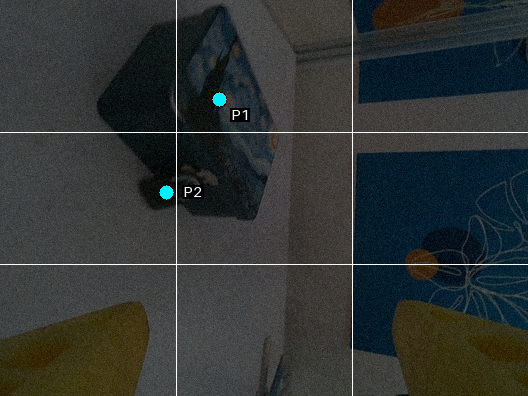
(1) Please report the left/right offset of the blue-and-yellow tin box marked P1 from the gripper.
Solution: 0.042 m to the left
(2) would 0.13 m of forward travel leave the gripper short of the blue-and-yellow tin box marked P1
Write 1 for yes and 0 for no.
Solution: 1
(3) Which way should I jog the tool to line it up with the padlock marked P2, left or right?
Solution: left
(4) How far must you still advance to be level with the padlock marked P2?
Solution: 0.197 m
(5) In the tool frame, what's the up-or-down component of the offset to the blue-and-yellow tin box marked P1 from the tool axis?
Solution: 0.027 m up
